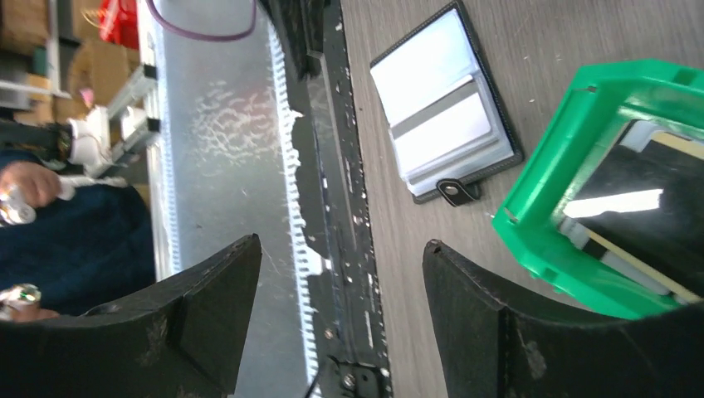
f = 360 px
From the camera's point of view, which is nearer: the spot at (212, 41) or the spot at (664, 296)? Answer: The spot at (664, 296)
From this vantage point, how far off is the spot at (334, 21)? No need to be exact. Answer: 41 centimetres
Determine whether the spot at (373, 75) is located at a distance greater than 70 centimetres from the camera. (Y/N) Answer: N
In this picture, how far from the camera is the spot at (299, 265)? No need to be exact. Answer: 45 centimetres
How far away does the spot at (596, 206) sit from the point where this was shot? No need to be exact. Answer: 23 centimetres
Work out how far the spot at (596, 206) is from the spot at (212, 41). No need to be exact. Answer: 59 centimetres
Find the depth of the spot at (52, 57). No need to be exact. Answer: 318 centimetres
